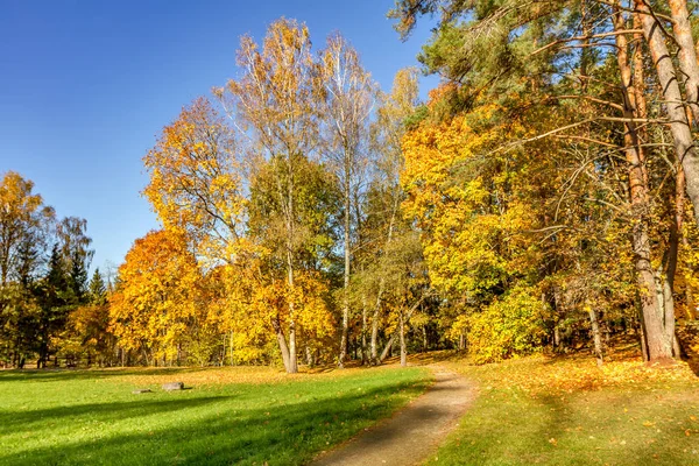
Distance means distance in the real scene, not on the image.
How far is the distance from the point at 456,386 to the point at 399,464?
767 cm

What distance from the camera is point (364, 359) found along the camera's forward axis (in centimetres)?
2855

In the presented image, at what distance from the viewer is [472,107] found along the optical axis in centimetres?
1173

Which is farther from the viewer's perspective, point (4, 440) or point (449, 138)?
point (449, 138)

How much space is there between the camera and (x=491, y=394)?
11.3 meters

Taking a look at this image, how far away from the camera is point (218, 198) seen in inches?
925

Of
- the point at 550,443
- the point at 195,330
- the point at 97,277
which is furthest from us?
the point at 97,277

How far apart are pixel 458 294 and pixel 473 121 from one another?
1177cm

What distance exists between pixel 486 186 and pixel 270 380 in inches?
572

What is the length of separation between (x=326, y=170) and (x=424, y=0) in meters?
18.4

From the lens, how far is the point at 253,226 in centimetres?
2583

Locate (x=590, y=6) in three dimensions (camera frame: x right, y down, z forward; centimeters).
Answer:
(639, -602, 1076)

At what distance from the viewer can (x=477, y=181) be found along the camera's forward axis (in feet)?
59.3

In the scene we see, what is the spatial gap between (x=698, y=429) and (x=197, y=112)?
2451 cm

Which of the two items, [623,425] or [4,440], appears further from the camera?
[4,440]

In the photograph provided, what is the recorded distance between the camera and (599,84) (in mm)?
16047

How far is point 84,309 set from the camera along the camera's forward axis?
41406 millimetres

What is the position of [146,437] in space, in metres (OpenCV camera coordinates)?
(-4.51, 4.54, 8.99)

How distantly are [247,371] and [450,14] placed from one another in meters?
24.5

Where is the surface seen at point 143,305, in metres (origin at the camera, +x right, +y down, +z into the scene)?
(-16.65, 5.90, 32.81)

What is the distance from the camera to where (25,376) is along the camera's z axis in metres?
27.7

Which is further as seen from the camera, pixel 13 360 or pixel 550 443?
pixel 13 360

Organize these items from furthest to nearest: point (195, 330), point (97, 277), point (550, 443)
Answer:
1. point (97, 277)
2. point (195, 330)
3. point (550, 443)
